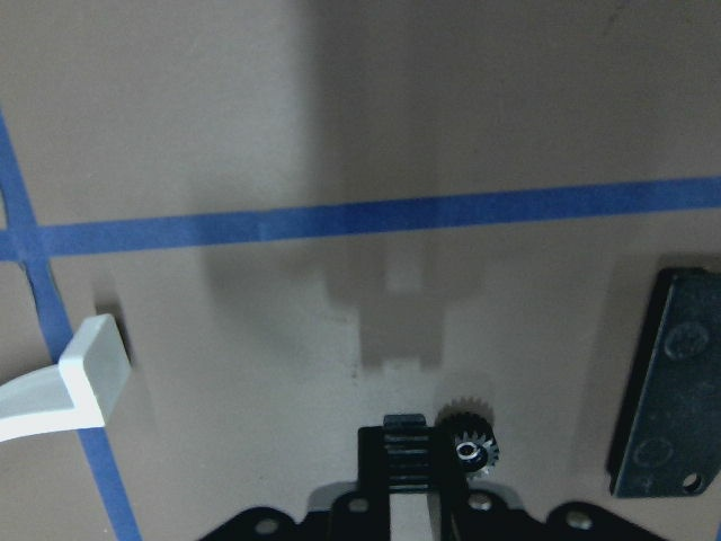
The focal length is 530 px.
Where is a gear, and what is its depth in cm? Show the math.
Location: (471, 433)
Opposite edges: (458, 414), (489, 470)
Apparent size = sqrt((489 - 458)**2 + (470 - 414)**2) = 64 px
Real size ~ 2.3 cm
Depth = focal length * real size / apparent size = 530 * 2.3 / 64 = 19.0 cm
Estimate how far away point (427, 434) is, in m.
0.149
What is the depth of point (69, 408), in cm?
15.2
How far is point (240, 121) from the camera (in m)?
0.148
